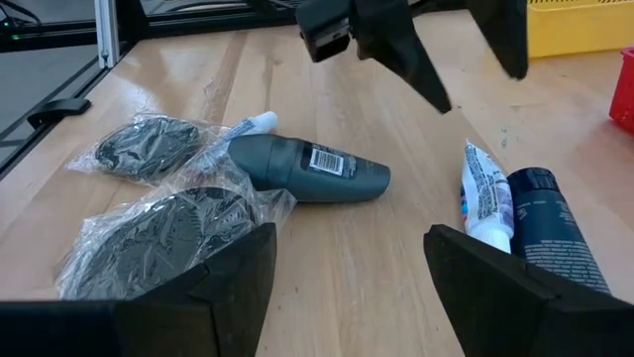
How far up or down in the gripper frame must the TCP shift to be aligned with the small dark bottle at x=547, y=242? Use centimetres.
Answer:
The gripper's vertical error to the small dark bottle at x=547, y=242, expressed in its own frame, is 3.6 centimetres down.
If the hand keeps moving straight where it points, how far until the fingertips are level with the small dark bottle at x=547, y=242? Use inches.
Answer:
Along where the gripper points, the separation between its tips and the small dark bottle at x=547, y=242 is 2.1 inches.
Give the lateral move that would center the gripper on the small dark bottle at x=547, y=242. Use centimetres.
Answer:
Taken left-right from the claw, the small dark bottle at x=547, y=242 is located 11.3 centimetres right.
